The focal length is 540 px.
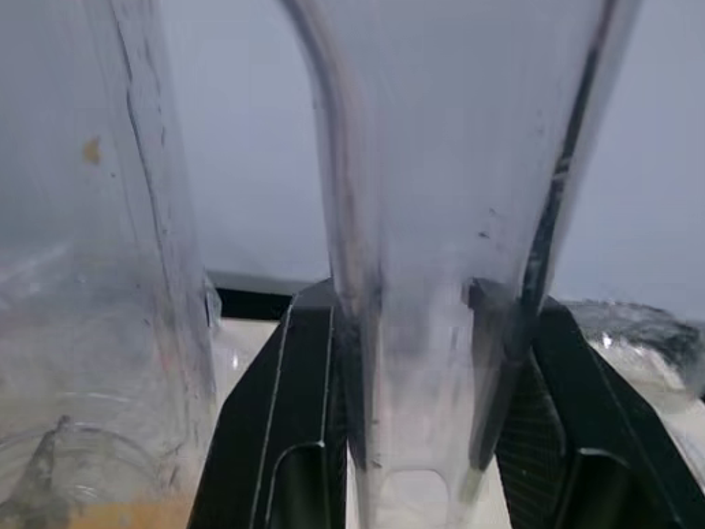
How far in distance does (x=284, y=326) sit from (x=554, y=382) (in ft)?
0.112

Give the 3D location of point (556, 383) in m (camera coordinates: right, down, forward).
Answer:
(0.024, 0.014, 0.065)

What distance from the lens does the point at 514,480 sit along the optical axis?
0.234ft

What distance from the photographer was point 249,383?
0.066 meters

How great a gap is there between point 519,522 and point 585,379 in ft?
0.070

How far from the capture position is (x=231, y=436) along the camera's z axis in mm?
60

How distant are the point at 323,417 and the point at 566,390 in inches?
1.14

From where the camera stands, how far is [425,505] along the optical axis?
8.5 centimetres

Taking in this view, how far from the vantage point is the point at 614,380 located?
2.67 inches

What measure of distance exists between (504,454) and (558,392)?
14 millimetres

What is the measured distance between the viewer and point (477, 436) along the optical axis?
75mm

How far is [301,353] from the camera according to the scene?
6.7 centimetres

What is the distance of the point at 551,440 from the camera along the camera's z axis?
0.063 meters

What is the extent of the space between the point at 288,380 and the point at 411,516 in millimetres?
38

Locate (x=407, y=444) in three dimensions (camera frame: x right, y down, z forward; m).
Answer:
(0.008, 0.025, 0.075)

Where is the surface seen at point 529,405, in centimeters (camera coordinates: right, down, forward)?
(2.1, 1.7, 6.7)

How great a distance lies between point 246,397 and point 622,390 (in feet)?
0.149

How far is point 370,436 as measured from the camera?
7.6cm
